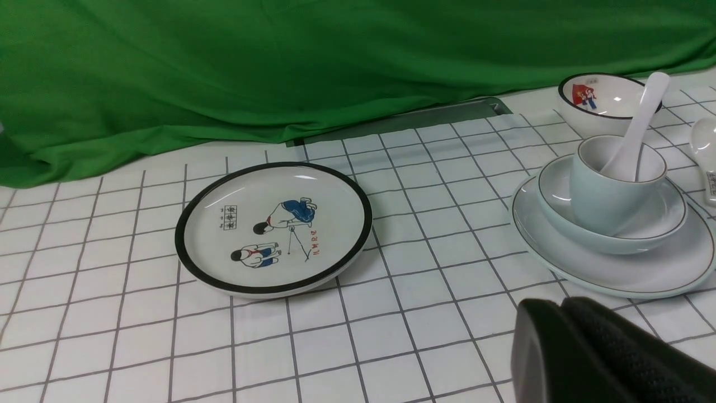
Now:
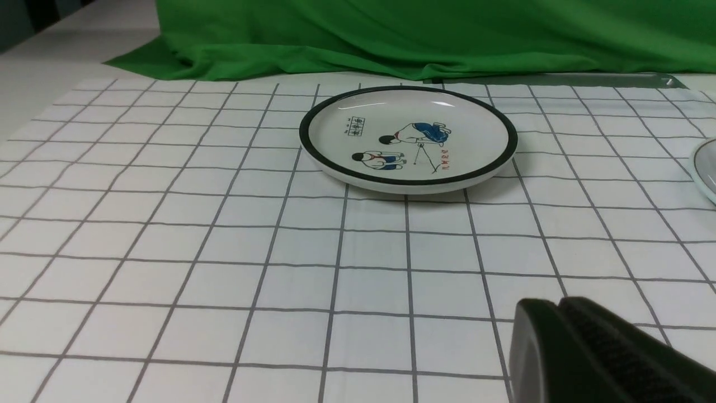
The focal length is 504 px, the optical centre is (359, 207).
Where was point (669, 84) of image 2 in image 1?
[496, 109]
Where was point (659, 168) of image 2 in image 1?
[489, 212]
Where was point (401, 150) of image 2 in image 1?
[275, 239]
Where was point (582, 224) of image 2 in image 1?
[431, 289]
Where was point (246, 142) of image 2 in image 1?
[125, 256]
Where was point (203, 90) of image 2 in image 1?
[68, 196]
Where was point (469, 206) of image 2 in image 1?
[340, 290]
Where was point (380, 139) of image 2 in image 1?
[254, 228]
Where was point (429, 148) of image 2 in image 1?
[299, 231]
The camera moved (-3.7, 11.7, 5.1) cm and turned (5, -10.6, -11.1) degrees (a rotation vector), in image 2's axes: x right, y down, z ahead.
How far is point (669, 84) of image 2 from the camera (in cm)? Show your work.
Same point in image 1: (496, 109)
Lens distortion: small
Without the rotation = (496, 109) rotated by (-5, 10.6, 11.1) degrees = (614, 188)
Shift in y = 188 - 84 = 104 px
Pixels from centre = 188 - 207 = -19 px
Depth = (focal length * move down - pixels from centre * move ahead) / shift = (504 * 11.7 - (-19) * 5.1) / 104 = (5896.8 - (-96.9)) / 104 = 5993.7 / 104 = 57.6 cm
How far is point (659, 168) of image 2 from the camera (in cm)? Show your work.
Same point in image 1: (489, 212)
Lens distortion: small
Without the rotation = (489, 212) rotated by (-5, 10.6, 11.1) degrees = (587, 294)
Shift in y = 294 - 168 = 126 px
Pixels from centre = 294 - 207 = 87 px
Depth = (focal length * move down - pixels from centre * move ahead) / shift = (504 * 11.7 - 87 * 5.1) / 126 = (5896.8 - 443.7) / 126 = 5453.1 / 126 = 43.3 cm
